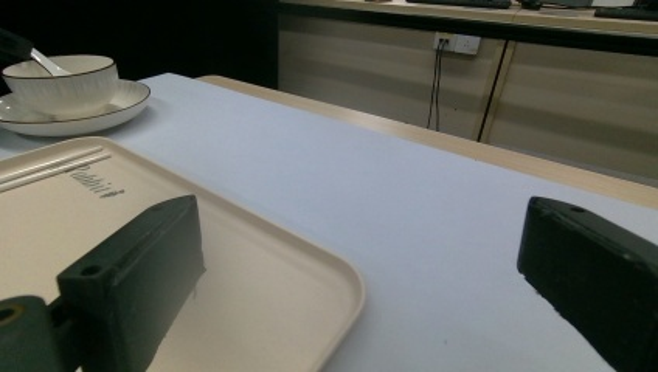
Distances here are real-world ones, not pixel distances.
The Euclidean distance from pixel (249, 303) to pixel (284, 268) measures 3.5 cm.
Out of pixel (95, 175) and pixel (249, 303), closest to the camera is pixel (249, 303).
Pixel (261, 76) and pixel (613, 86) differ in depth, and the closer of them is pixel (613, 86).
The distance between the lens and pixel (519, 225) is 28.8 cm.
